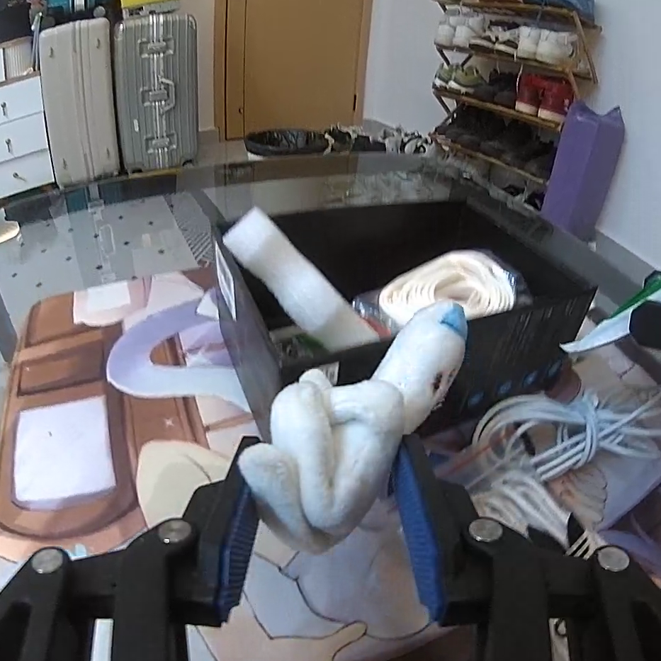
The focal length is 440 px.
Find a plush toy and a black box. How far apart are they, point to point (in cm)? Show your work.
Plush toy: at (320, 473), depth ~ 9.9 cm
Black box: at (360, 246), depth ~ 26.5 cm
Offset in the image plane ~ 9.0 cm
Depth offset = 26.5 - 9.9 = 16.6 cm
Straight-line distance = sqrt(offset in the image plane**2 + depth offset**2) = sqrt(9.0**2 + 16.6**2) = 18.9 cm
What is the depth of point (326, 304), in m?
0.20
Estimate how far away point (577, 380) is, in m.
0.25
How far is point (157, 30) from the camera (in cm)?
129.0
